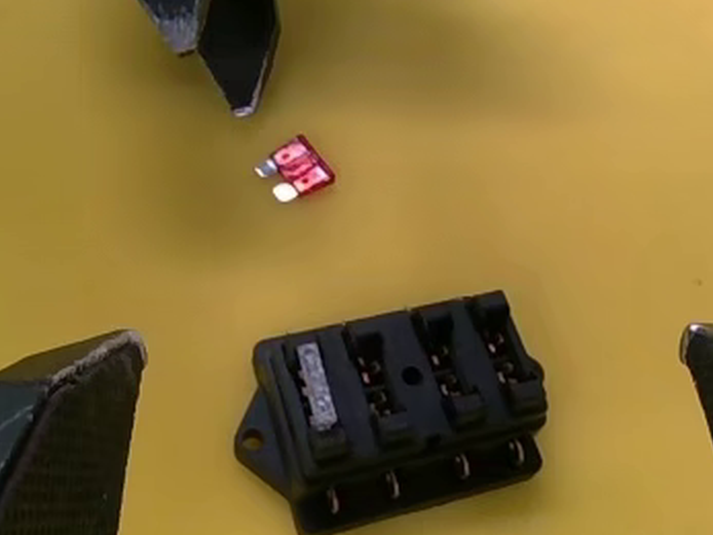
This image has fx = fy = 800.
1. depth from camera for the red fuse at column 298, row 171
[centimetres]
24.0 centimetres.
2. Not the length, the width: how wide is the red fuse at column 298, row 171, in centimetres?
1.7 centimetres.
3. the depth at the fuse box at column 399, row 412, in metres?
0.182 metres.
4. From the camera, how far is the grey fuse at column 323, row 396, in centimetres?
18.3 centimetres.
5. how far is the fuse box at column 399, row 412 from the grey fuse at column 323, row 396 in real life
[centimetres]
1.8 centimetres.
